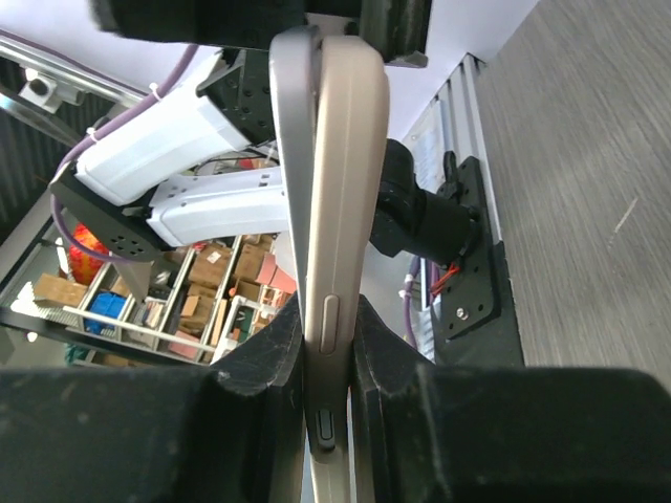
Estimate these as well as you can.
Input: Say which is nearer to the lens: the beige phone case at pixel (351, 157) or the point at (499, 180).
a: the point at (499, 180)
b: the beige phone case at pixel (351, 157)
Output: b: the beige phone case at pixel (351, 157)
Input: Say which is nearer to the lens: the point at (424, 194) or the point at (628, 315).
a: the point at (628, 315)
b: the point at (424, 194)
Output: a: the point at (628, 315)
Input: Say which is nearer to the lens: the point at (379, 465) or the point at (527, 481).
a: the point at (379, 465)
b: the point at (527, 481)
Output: b: the point at (527, 481)
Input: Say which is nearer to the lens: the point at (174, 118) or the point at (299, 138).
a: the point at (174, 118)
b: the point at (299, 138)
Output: b: the point at (299, 138)
